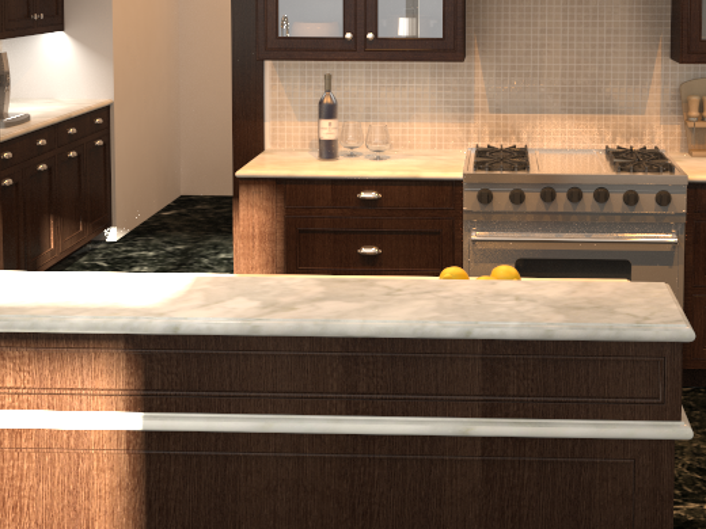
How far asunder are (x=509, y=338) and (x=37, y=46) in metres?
6.07

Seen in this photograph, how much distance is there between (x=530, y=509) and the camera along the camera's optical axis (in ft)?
7.65

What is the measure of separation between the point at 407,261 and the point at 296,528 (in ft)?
8.89

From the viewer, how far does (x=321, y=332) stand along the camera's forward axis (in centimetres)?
227

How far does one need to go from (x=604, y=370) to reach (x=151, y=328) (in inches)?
33.1

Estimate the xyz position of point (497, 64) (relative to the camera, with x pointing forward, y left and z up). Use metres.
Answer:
(5.38, -0.65, 0.90)

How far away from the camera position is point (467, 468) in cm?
233

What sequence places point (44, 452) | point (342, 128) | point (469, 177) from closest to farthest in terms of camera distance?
point (44, 452), point (469, 177), point (342, 128)

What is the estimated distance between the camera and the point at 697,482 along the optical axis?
417 cm

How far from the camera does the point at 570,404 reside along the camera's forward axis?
2262 millimetres

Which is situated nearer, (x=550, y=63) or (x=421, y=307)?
(x=421, y=307)

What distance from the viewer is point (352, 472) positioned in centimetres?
236

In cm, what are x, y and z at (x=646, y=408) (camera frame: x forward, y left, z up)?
(225, -54, -27)

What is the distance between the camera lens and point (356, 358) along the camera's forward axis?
2.30m

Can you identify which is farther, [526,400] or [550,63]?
[550,63]

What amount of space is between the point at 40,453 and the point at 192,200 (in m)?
6.85

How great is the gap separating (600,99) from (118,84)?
3580 mm

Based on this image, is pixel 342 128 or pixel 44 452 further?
pixel 342 128

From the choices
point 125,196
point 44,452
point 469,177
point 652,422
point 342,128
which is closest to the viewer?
point 652,422

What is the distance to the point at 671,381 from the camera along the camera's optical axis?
2230mm

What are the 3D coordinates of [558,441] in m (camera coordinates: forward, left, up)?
(2.28, -0.38, -0.33)

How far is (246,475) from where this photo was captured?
2.38 meters

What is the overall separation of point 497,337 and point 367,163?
2970 millimetres
